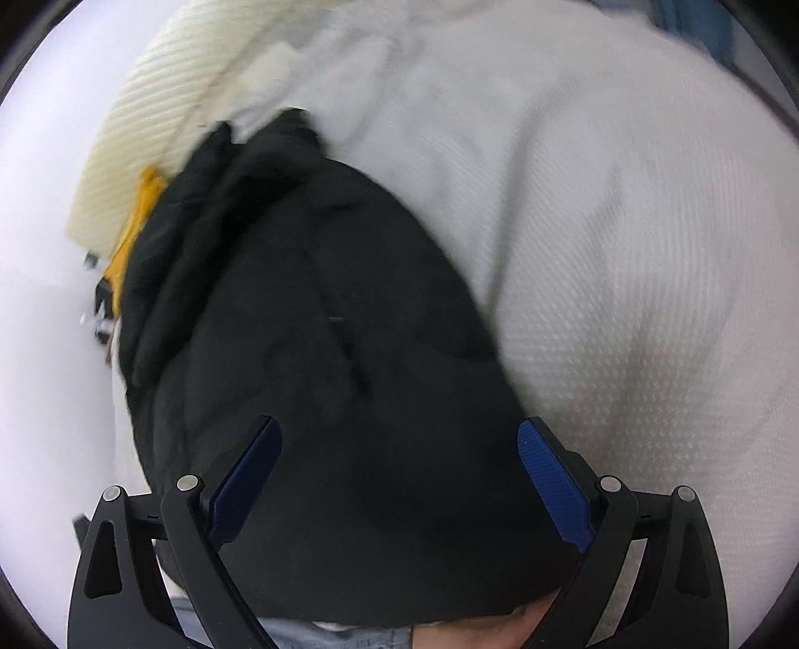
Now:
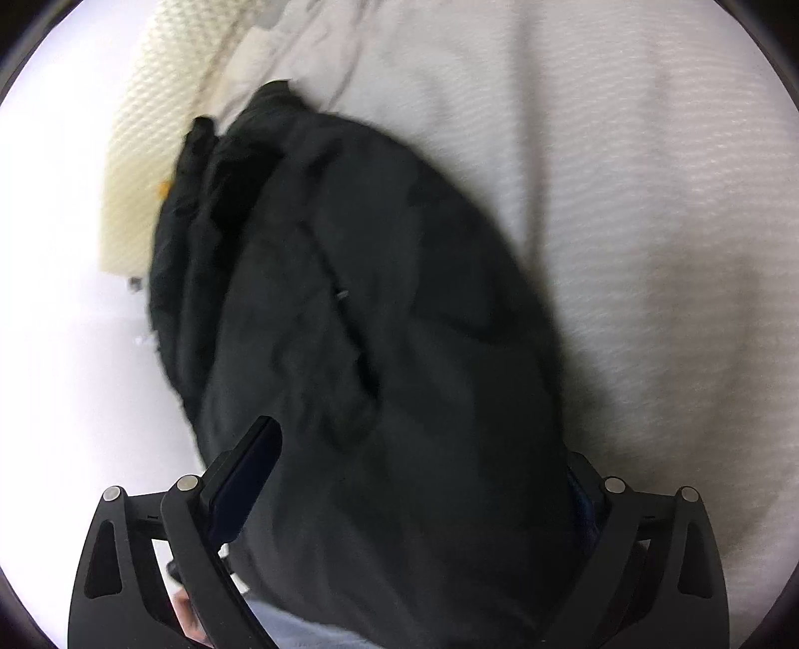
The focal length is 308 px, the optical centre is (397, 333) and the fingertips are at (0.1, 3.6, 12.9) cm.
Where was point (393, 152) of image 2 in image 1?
[402, 212]
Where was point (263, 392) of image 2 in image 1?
[239, 390]
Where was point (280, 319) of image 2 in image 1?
[271, 328]
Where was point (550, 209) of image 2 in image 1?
[506, 286]
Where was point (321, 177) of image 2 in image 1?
[330, 216]
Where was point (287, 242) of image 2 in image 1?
[285, 264]
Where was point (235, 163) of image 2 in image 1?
[255, 180]
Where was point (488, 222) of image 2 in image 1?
[462, 288]
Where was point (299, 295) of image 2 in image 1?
[294, 312]
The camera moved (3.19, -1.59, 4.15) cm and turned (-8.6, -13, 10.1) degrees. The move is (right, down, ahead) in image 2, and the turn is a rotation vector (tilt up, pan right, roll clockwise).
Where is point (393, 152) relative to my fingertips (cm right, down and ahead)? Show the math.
Same point in image 1: (402, 212)
Lens distortion: significant, but it mostly cancels in the depth
Without the rotation = (402, 212) rotated by (8.6, 13, -10.1) degrees = (448, 146)
Shift in x = 448 - 393 = 55 px
Pixels from centre = 448 - 397 = 51 px
Depth = (focal length · move right - pixels from centre · move ahead) / shift = (308 · 3.19 - 51 · 4.15) / 55 = (982.52 - 211.65) / 55 = 770.87 / 55 = 14.0 cm
Right of the camera ≈ -0.2 cm
Down from the camera ≈ -9.4 cm
From the fingertips = (right, down, depth) - fingertips = (-0.2, -9.4, 14.0) - (0.1, 3.6, 12.9) = (-0.3, -13.0, 1.1) cm
If I closed now, would that point be between the fingertips? no
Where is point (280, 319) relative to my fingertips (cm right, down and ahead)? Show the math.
Same point in image 1: (271, 328)
Lens distortion: small
Without the rotation = (271, 328) rotated by (8.6, 13, -10.1) degrees = (343, 298)
Shift in x = 343 - 280 = 63 px
Pixels from centre = 343 - 397 = -54 px
Depth = (focal length · move right - pixels from centre · move ahead) / shift = (308 · 3.19 - (-54) · 4.15) / 63 = (982.52 - (-224.1)) / 63 = 1206.62 / 63 = 19.2 cm
Right of the camera ≈ -7.7 cm
Down from the camera ≈ -0.9 cm
From the fingertips = (right, down, depth) - fingertips = (-7.7, -0.9, 19.2) - (0.1, 3.6, 12.9) = (-7.8, -4.5, 6.3) cm
If I closed now, would that point be between the fingertips? no
